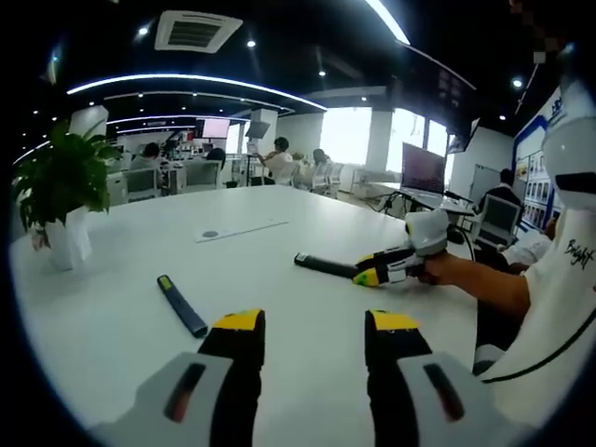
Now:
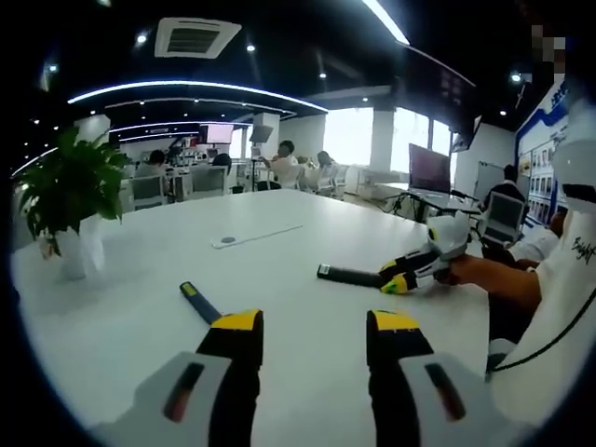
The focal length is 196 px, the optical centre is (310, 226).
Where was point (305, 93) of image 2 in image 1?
[304, 91]
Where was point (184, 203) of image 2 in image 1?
[175, 196]
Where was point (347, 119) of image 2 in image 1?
[345, 118]
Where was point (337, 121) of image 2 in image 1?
[335, 119]
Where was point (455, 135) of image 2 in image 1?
[452, 137]
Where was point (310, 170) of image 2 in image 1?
[305, 167]
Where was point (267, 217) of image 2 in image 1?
[255, 212]
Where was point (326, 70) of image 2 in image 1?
[325, 68]
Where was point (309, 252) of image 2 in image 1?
[292, 247]
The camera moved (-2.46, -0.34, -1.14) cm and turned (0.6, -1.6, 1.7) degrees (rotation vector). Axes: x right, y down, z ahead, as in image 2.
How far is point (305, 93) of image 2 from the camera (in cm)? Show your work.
In image 1: (304, 91)
Lens distortion: too large to triangulate
Estimated depth: about 429.7 cm
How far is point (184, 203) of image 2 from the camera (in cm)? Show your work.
In image 1: (175, 196)
Lens distortion: too large to triangulate
Estimated depth: about 80.7 cm
